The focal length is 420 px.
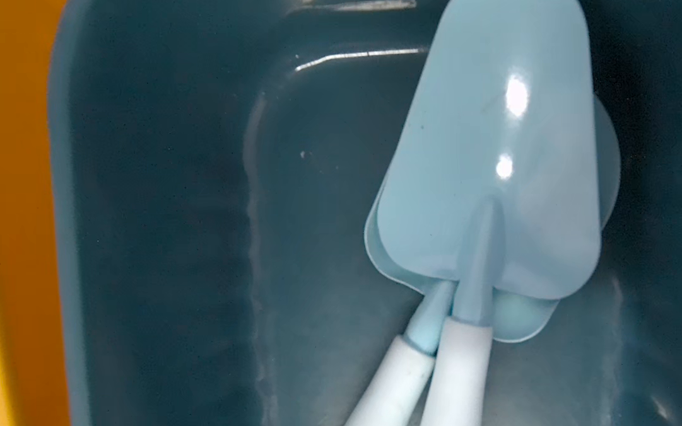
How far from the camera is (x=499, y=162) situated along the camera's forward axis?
0.12 meters

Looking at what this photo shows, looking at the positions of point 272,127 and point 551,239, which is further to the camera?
point 272,127

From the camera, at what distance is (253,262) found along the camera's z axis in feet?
0.57

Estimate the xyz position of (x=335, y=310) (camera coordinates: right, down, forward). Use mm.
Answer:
(-1, 36, 168)

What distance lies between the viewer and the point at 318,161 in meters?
0.17

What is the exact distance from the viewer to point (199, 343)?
0.16m

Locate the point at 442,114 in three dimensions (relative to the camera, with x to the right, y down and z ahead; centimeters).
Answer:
(3.2, -2.8, 12.8)

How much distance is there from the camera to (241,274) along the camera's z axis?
0.17m

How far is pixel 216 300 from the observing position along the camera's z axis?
0.17 metres

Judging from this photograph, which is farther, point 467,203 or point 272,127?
point 272,127

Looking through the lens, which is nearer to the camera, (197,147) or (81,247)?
(81,247)

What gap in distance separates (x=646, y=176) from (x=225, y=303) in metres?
0.15

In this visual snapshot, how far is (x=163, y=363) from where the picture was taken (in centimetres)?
14.5

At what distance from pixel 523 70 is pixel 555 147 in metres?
0.02

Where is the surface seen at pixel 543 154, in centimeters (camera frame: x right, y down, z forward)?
(6.1, -1.6, 12.0)

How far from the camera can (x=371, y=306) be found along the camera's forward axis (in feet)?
0.54

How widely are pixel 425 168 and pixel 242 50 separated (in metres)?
0.08

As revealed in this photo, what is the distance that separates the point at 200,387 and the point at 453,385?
0.291 ft

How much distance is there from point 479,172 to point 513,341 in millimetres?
58

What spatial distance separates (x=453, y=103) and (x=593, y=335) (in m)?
0.10

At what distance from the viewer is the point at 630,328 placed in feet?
0.44
